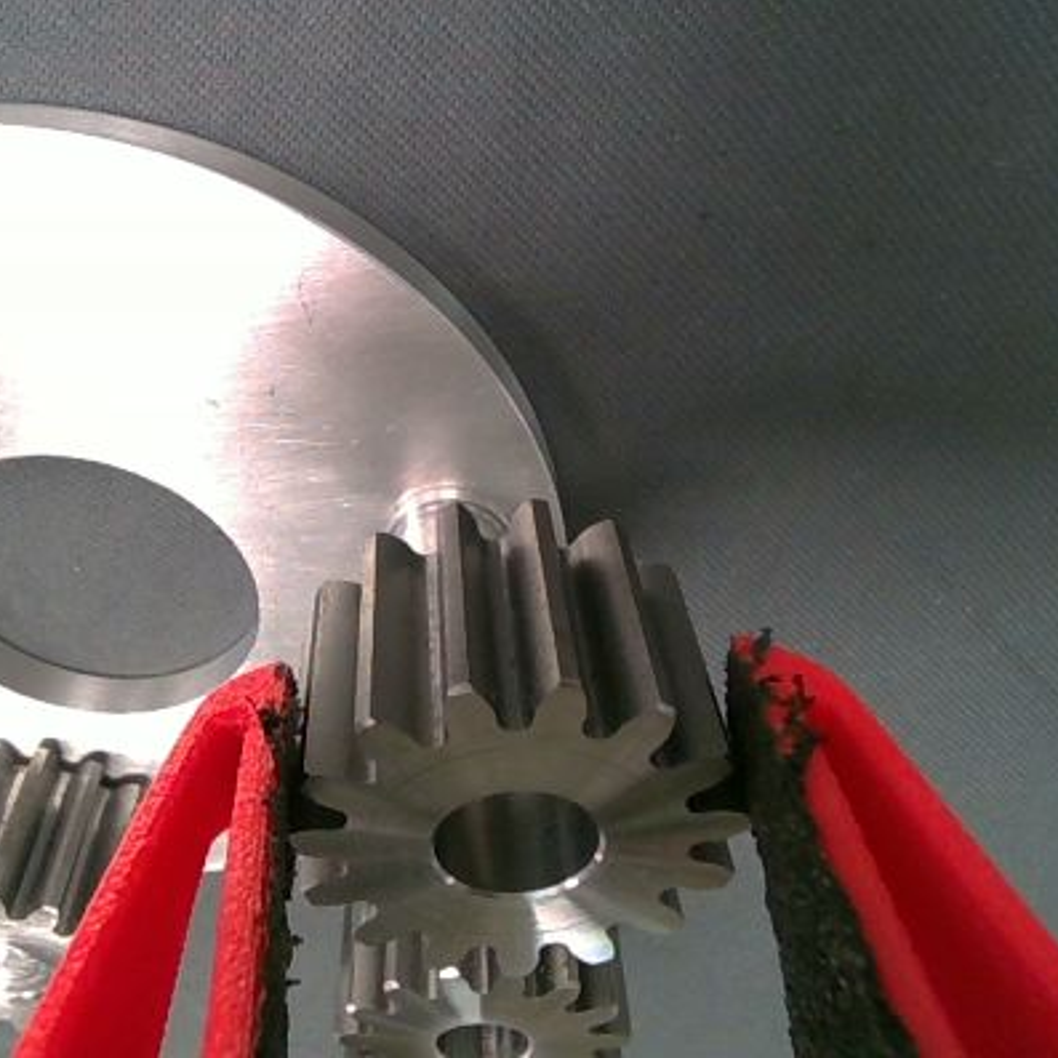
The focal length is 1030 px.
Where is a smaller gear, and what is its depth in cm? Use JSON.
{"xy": [411, 1006], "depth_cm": 16.0}
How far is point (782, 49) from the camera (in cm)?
10.8
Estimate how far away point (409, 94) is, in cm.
11.1
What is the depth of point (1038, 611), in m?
0.155
